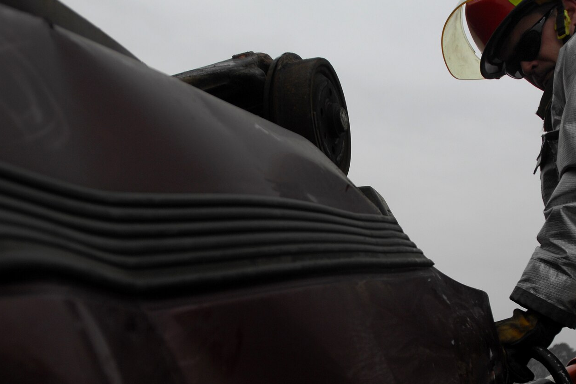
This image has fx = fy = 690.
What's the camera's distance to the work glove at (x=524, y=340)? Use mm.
About 1282 mm
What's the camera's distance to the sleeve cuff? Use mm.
About 1276 mm
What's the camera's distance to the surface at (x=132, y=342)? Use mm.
About 653 mm
